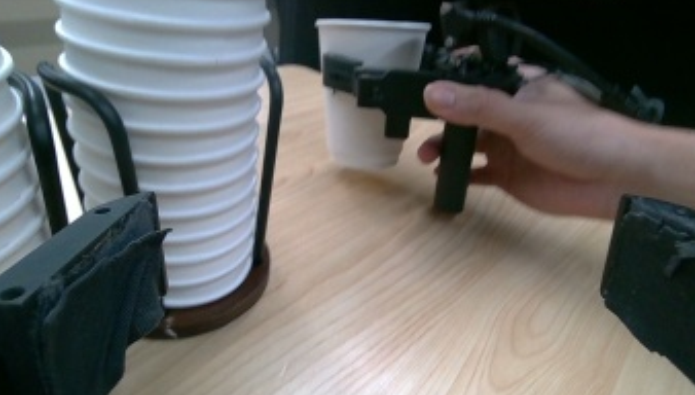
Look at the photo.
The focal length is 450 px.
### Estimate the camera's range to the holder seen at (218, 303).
I'd estimate 23.8 centimeters.

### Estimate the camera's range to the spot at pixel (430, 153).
I'd estimate 33.6 centimeters.

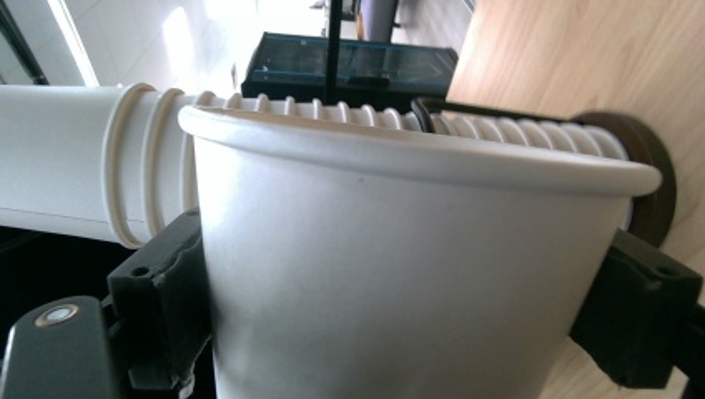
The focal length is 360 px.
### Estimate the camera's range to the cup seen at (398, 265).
I'd estimate 5.1 centimeters.

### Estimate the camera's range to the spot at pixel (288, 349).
I'd estimate 6.1 centimeters.

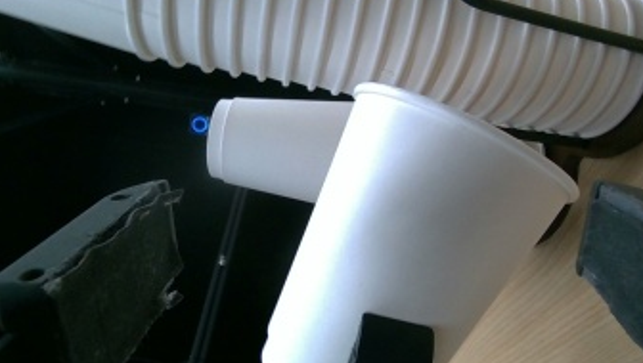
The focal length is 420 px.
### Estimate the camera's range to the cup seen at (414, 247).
I'd estimate 11.1 centimeters.

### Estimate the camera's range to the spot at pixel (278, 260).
I'd estimate 129.8 centimeters.

